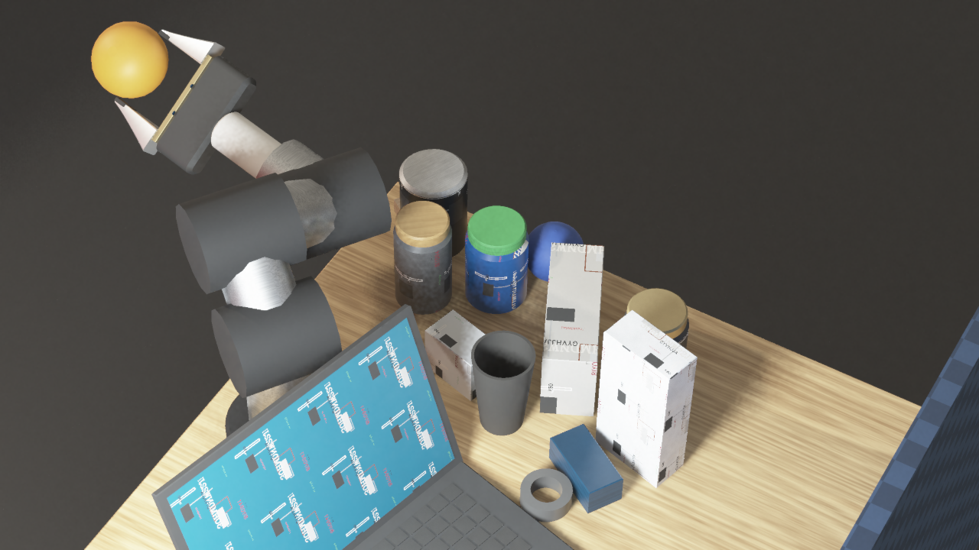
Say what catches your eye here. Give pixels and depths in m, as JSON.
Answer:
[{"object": "cup", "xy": [502, 380], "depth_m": 2.171}, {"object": "box", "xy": [645, 398], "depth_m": 2.132}]

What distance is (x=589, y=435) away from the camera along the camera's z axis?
221.1 centimetres

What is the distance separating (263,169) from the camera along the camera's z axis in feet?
7.26

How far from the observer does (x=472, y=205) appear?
3.54 m

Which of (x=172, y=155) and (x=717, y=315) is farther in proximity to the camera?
(x=717, y=315)

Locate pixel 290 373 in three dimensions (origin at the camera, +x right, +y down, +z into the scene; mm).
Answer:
(-192, 94, 2097)

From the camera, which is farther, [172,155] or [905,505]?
[172,155]

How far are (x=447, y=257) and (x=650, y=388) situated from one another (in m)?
0.31

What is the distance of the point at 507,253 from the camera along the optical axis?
7.519ft

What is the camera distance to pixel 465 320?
228.1 cm

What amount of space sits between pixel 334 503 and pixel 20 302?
141.0 cm

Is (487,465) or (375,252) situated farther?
(375,252)

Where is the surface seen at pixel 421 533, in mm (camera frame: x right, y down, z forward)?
(-67, 256, 2156)

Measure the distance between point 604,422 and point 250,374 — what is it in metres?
0.38

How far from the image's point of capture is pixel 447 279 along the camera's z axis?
2.34 metres

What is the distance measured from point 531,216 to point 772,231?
38.9 centimetres

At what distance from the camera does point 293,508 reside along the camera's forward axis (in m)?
2.08

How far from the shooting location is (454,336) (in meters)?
2.27
